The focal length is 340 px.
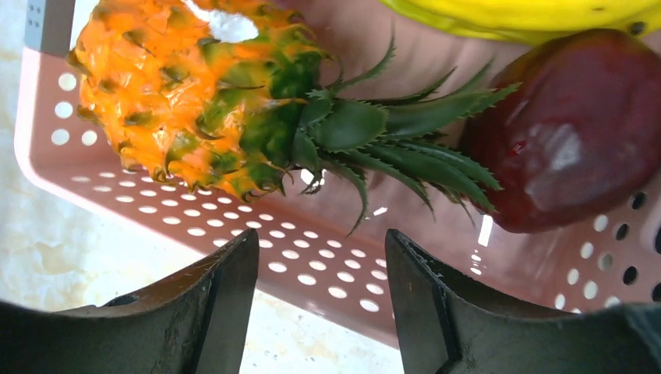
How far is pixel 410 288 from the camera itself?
0.348 feet

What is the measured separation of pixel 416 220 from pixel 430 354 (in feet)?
0.407

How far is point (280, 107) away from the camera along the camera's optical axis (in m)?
0.133

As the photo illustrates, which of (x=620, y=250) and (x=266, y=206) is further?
(x=266, y=206)

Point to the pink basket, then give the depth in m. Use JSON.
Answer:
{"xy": [132, 210], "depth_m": 0.161}

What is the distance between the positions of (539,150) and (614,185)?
0.030 metres

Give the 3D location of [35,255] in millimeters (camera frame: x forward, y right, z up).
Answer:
(290, -257, -57)

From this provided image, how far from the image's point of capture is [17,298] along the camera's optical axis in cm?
30.3

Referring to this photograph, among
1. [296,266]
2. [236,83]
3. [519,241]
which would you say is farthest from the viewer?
[519,241]

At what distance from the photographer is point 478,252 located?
198 mm

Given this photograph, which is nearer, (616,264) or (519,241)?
(616,264)

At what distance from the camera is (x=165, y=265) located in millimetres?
256

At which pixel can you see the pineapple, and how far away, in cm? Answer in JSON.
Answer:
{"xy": [179, 101], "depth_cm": 12.2}

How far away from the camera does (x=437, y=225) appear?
20.2cm

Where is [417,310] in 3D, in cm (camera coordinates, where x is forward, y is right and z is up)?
(9.8, 2.5, -3.5)

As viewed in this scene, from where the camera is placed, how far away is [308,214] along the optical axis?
21.8 centimetres

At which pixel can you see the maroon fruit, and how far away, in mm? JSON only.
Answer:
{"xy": [577, 132], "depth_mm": 121}

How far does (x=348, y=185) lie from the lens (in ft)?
0.694

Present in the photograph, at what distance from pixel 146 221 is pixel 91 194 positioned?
3.6 cm
